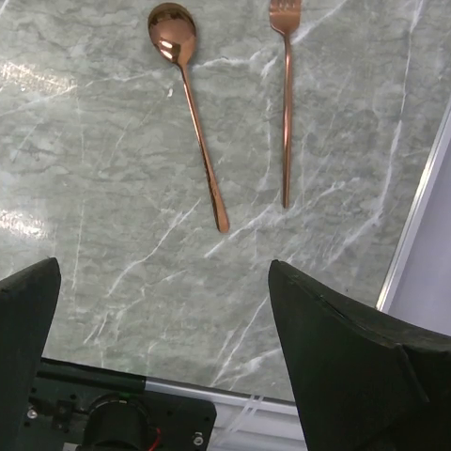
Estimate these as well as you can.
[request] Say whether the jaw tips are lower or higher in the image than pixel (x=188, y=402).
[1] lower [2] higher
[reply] 2
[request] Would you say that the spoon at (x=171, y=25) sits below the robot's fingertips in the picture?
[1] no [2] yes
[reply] 1
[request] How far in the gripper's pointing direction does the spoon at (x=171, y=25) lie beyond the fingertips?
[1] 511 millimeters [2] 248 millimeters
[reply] 2
